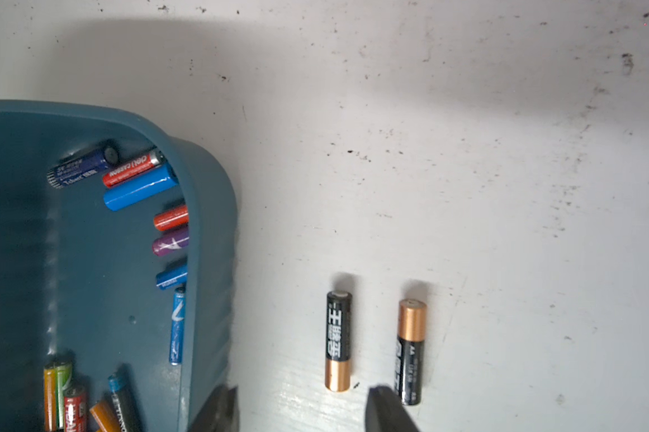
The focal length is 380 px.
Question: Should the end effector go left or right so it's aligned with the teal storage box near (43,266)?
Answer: left

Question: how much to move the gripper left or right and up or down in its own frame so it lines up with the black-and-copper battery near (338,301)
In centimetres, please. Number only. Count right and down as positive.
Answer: [2.3, 4.7]

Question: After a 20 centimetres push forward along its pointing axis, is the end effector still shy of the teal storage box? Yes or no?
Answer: no

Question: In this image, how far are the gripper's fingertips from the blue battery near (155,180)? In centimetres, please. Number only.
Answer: 16.2

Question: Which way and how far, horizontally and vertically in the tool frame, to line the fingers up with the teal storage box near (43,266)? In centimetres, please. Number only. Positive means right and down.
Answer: [-17.2, 6.9]

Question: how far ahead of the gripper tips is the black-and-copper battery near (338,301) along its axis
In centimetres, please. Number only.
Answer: 9.1

